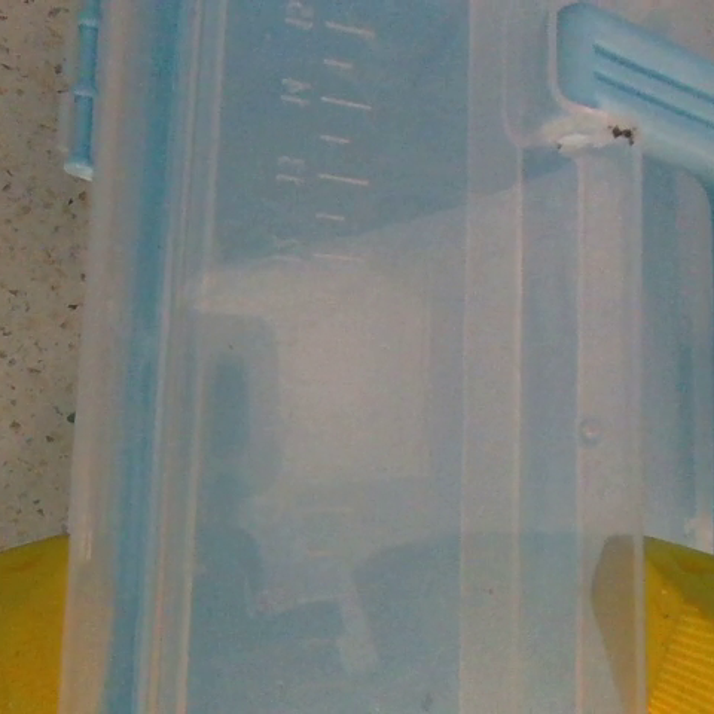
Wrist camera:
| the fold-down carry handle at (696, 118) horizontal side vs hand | Right. |
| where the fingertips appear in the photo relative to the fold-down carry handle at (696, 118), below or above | Below. |
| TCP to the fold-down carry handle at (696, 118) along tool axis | 2 inches. |
